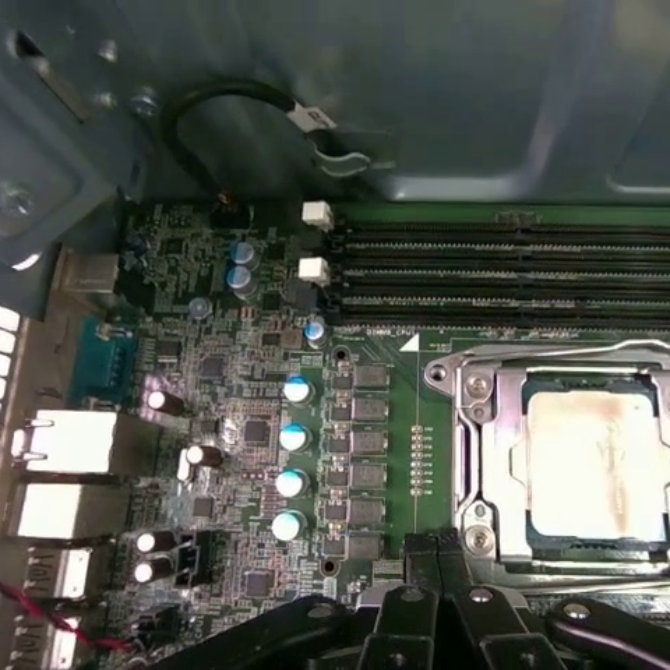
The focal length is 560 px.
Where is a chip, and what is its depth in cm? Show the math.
Location: (369, 376)
Endpoints: (353, 376), (388, 376)
Size in pixels = 388 − 353 = 35 px
True size ≈ 1.1 cm
Depth = focal length × true size ÷ size in pixels = 560 × 1.1 ÷ 35 = 17.6 cm
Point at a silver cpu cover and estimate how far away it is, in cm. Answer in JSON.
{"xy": [592, 485], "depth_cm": 16.4}
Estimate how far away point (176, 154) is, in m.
0.161
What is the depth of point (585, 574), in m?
0.163
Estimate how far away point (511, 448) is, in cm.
16.9
